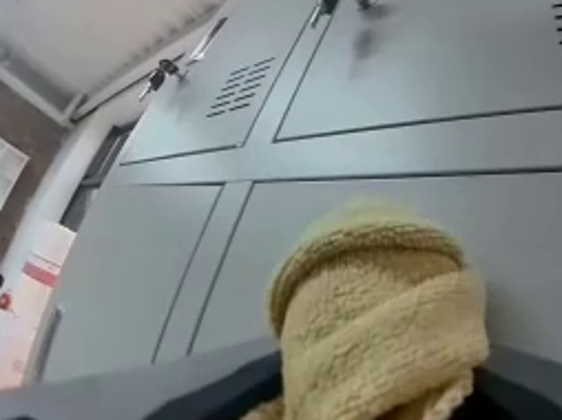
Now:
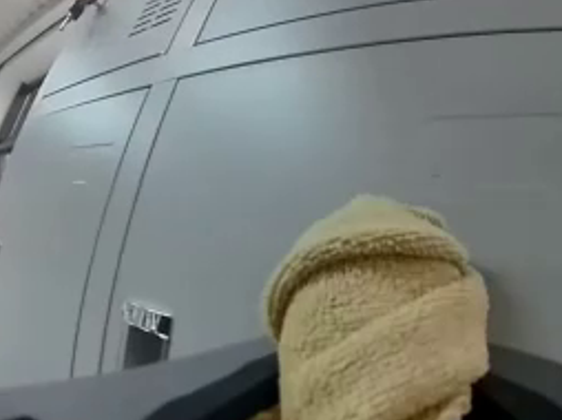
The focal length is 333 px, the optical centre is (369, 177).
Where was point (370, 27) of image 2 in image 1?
[487, 146]
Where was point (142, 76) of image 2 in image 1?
[217, 169]
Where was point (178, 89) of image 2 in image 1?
[253, 194]
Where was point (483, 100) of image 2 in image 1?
out of view
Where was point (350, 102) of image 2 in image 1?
hidden
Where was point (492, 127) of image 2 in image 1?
out of view
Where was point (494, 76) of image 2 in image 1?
out of view
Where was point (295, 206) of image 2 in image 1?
hidden
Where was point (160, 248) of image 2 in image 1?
hidden
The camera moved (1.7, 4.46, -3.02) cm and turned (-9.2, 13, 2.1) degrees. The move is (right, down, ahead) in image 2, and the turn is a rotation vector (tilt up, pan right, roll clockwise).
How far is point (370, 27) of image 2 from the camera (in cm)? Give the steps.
Same point in image 1: (487, 146)
Lens distortion: too large to triangulate
Depth: about 17.4 cm
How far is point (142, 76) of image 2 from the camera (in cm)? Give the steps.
Same point in image 1: (217, 169)
Lens distortion: too large to triangulate
Depth: about 23.4 cm
